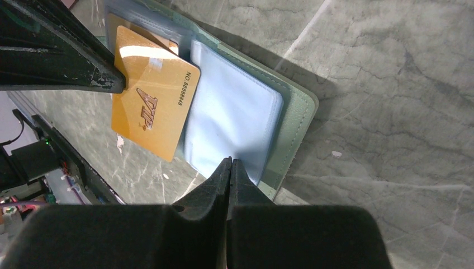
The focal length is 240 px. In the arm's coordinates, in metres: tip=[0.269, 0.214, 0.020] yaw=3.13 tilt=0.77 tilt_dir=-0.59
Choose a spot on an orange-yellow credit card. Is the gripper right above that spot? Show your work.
Orange-yellow credit card: at (150, 107)
Going straight down, the gripper lands at: (242, 157)
Gap right in the image: about -0.061 m
Gap up in the image: about 0.025 m
Image right, in the arm's axes = (cos(yaw), sin(yaw)) = (cos(3.13), sin(3.13)) = (-1.000, 0.012)
Image up, in the arm's axes = (-sin(yaw), cos(yaw)) = (-0.012, -1.000)
Move = gap right * image right + gap up * image up = -0.061 * (-1.000, 0.012) + 0.025 * (-0.012, -1.000) = (0.061, -0.026) m
Target = tip + move = (0.269, 0.214) + (0.061, -0.026) = (0.330, 0.188) m
Distance to move = sqrt(0.061^2 + (-0.026)^2) = 0.066 m
Lined up (within 0.02 m)? 0.066 >= 0.02, so no
